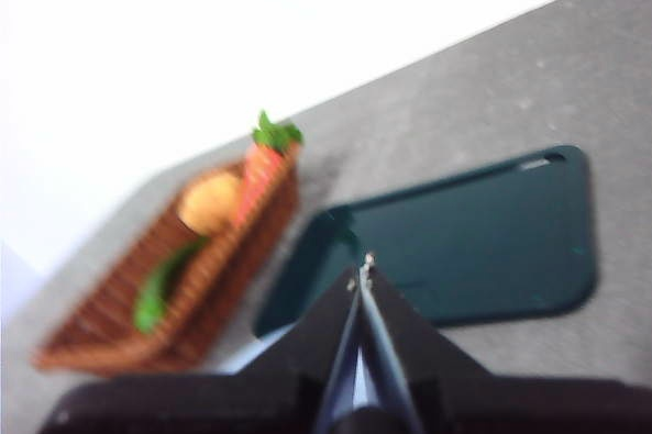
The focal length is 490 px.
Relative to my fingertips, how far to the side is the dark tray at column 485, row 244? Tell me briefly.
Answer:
Maybe 3.5 inches to the right.
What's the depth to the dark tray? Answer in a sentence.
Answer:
That's 13.8 inches.
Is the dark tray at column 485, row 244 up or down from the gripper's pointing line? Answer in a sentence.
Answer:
Move down.
